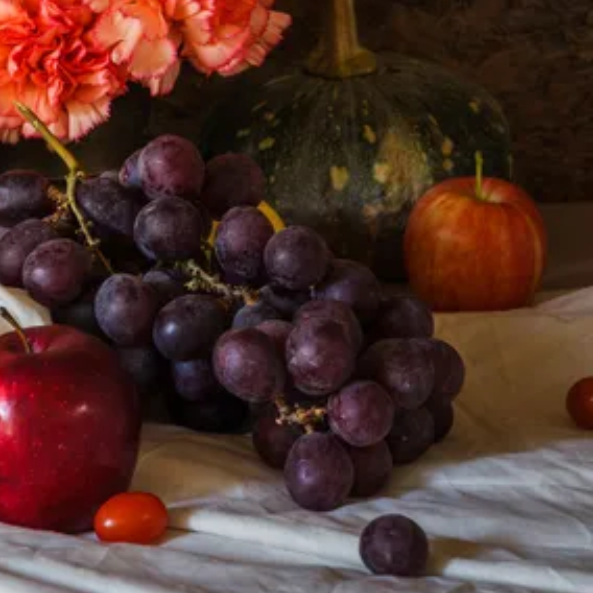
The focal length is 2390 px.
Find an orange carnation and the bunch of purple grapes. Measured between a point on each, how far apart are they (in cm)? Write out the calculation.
Orange carnation: pixel (34, 49), depth ≈ 102.6 cm
Bunch of purple grapes: pixel (234, 316), depth ≈ 94.3 cm
Offset across the image ≈ 13.8 cm
Depth offset = 102.6 - 94.3 = 8.3 cm
Distance = √(offset across the image² + depth offset²) = √(13.8² + 8.3²) = 16.1 cm
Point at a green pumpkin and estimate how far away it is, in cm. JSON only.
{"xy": [364, 124], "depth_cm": 113.9}
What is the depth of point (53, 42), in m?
1.030
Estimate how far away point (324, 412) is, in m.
0.904
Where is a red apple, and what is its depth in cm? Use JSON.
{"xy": [40, 429], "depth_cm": 88.4}
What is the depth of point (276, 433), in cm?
92.7
